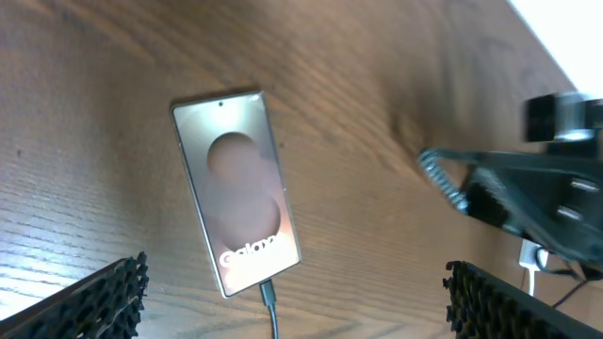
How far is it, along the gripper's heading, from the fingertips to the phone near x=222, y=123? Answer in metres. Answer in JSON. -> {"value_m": 0.165}
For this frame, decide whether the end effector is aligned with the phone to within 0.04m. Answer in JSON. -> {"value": false}
